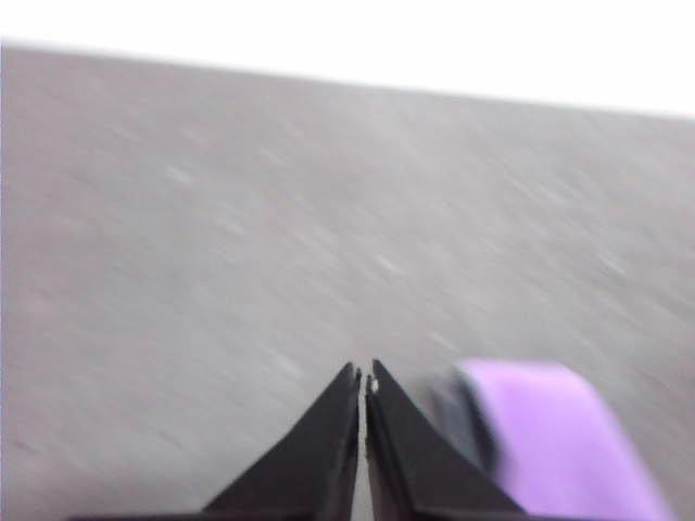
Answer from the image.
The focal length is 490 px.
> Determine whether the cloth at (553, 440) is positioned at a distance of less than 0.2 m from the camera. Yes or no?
No
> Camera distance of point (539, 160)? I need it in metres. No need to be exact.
Roughly 0.68 m
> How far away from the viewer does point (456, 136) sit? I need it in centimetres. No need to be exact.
Roughly 67 cm
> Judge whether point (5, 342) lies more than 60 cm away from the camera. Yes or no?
No
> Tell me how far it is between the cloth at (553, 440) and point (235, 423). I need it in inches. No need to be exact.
Roughly 8 in
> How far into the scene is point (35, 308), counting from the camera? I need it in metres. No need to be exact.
Roughly 0.33 m
